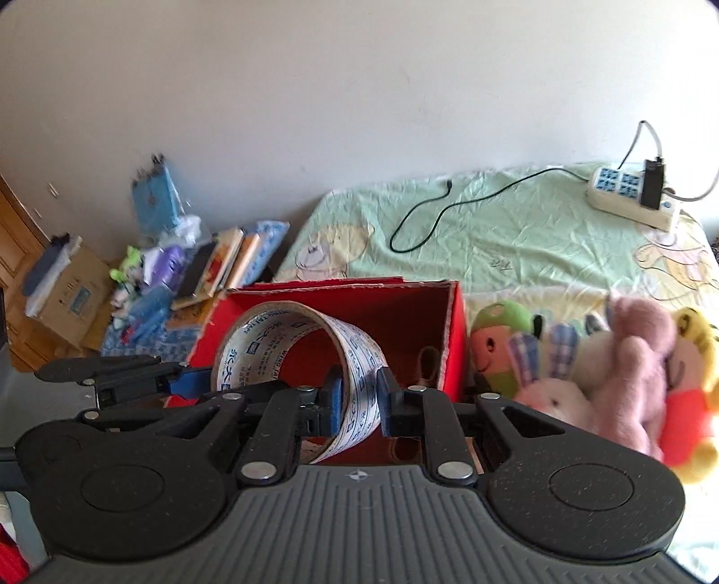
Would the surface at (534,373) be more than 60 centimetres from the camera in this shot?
no
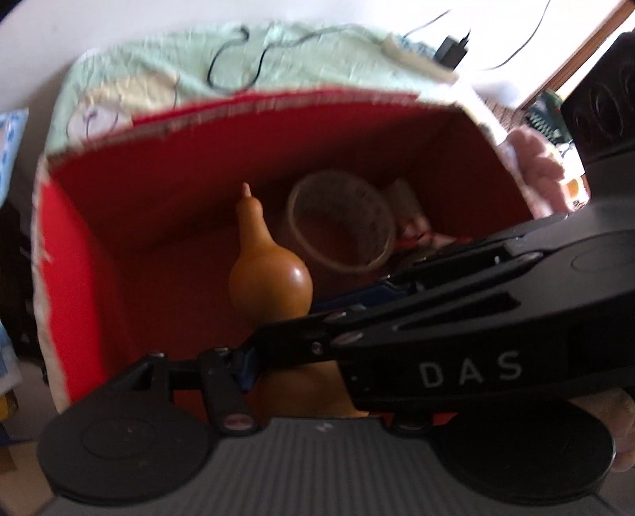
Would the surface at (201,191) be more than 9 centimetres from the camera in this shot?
yes
